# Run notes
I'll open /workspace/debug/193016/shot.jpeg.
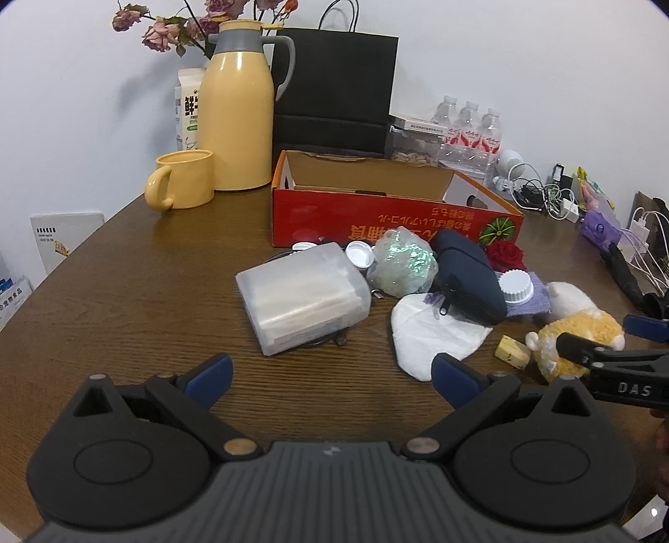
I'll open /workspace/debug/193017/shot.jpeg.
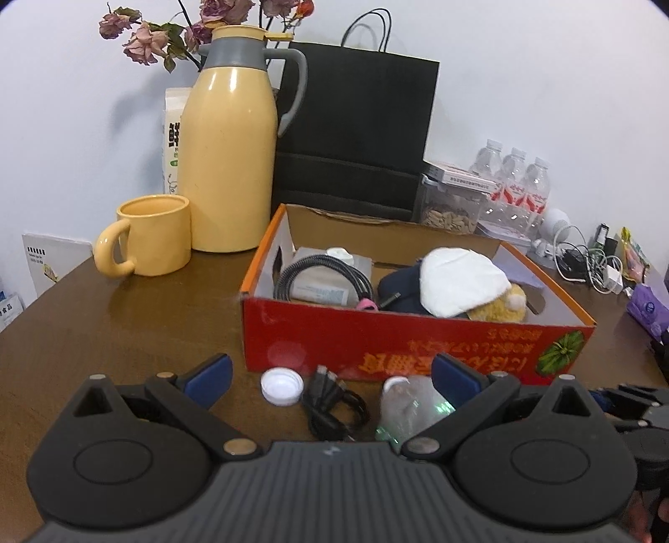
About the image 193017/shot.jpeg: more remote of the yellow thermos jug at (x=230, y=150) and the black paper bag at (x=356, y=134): The black paper bag
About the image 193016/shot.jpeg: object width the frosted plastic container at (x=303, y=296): 8.6 centimeters
